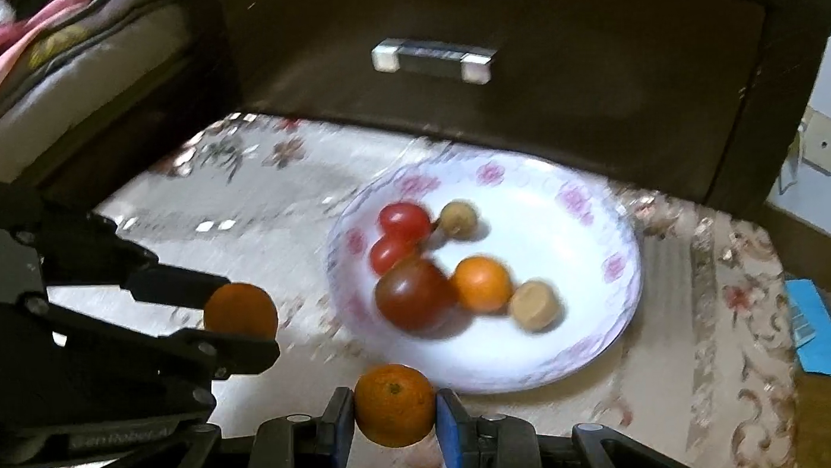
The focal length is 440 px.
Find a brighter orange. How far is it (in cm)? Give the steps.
Pixel: (482, 282)
Opposite edges: (472, 256), (494, 312)
Size in pixels = √((494 - 472)² + (312 - 256)²) = 60 px
Real size ≈ 3.2 cm
Distance = focal length × real size / size in pixels = 440 × 3.2 / 60 = 23.5 cm
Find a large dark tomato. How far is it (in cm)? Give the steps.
Pixel: (416, 298)
Opposite edges: (391, 269), (439, 324)
Size in pixels = √((439 - 391)² + (324 - 269)²) = 73 px
Real size ≈ 3.7 cm
Distance = focal length × real size / size in pixels = 440 × 3.7 / 73 = 22.3 cm
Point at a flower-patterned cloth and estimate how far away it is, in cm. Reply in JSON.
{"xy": [697, 381], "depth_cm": 20.3}
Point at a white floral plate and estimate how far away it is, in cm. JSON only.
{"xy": [558, 228], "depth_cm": 27.2}
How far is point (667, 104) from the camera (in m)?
0.238
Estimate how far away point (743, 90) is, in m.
0.198
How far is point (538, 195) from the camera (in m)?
0.285
